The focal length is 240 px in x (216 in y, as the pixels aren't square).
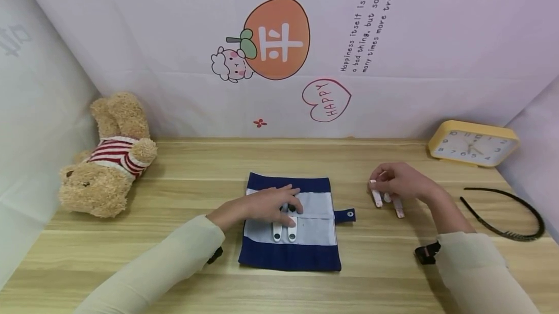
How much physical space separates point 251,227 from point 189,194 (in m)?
0.175

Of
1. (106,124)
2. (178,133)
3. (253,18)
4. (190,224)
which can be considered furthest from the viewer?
(178,133)

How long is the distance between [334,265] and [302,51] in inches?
17.31

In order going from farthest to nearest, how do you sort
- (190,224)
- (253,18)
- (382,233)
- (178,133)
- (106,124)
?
(178,133)
(106,124)
(382,233)
(253,18)
(190,224)

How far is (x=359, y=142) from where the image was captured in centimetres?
68.8

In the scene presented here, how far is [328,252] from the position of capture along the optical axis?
17.58 inches

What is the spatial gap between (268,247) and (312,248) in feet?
0.264

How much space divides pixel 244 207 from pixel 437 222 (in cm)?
31.9

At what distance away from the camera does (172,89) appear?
0.540 m

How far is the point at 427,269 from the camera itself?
0.450m

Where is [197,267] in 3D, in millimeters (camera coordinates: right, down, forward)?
(-118, 177, 343)

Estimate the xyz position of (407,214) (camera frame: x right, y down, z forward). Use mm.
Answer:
(265, 133, 518)

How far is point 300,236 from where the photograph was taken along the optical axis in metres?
0.470

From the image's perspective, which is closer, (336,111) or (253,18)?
(253,18)

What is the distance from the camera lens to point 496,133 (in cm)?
57.5

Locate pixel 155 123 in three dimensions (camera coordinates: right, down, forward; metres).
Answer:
(-0.325, -0.099, 0.622)

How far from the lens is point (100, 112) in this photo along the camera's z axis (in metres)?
0.542

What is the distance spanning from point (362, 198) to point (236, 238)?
0.936 ft

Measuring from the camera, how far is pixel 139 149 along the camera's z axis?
0.474 m

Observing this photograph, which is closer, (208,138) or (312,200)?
(312,200)

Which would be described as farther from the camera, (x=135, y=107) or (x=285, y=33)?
(x=135, y=107)

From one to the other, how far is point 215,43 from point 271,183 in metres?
0.336

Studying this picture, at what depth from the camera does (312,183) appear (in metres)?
0.559
